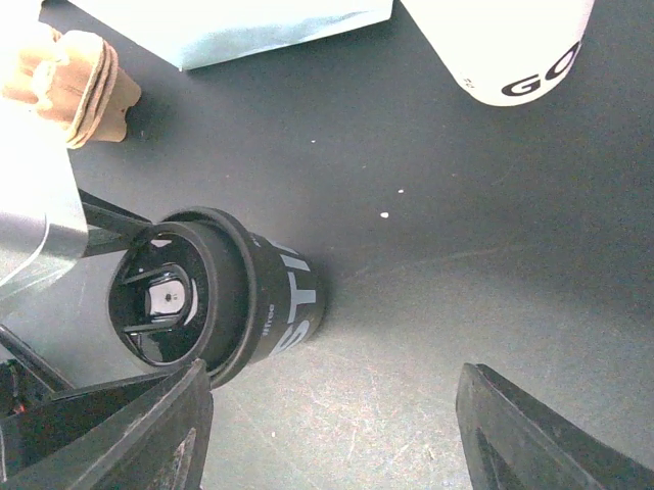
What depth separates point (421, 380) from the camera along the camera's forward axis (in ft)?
0.735

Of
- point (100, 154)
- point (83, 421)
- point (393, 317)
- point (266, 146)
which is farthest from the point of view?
point (100, 154)

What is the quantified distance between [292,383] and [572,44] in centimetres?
24.2

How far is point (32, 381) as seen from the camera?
405mm

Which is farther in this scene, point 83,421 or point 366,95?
point 366,95

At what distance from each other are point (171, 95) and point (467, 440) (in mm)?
385

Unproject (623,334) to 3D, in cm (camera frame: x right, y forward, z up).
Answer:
(13.8, 18.1, -4.0)

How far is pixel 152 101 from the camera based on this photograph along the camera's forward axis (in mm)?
393

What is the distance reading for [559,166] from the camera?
20.5cm

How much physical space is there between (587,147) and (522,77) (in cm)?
5.1

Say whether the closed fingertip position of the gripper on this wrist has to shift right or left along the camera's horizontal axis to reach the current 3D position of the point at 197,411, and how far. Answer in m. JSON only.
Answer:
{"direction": "left", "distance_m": 0.033}

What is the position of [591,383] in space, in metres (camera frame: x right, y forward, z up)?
(0.125, 0.185, -0.064)

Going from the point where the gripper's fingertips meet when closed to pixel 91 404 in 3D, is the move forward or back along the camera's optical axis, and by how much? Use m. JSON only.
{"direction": "forward", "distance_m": 0.027}

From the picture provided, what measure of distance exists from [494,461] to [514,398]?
0.018 meters

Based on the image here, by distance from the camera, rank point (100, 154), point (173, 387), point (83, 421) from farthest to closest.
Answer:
point (100, 154) → point (83, 421) → point (173, 387)

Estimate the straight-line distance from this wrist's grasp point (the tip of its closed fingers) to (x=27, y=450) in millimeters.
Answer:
83

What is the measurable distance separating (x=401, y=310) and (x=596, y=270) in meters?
0.100

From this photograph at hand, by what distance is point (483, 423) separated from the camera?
87 millimetres

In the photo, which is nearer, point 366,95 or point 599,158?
point 599,158

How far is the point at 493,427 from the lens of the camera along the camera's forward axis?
0.272 feet

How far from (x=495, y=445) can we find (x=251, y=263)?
0.123 metres

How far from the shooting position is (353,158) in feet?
0.877

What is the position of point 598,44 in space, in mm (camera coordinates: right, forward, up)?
(142, 203, 104)

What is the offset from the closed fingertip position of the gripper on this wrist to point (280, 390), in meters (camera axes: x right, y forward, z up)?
(-0.031, 0.174, -0.064)

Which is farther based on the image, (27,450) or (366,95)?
(366,95)

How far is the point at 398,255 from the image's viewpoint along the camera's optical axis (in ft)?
0.794

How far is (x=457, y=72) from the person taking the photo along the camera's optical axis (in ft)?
0.664
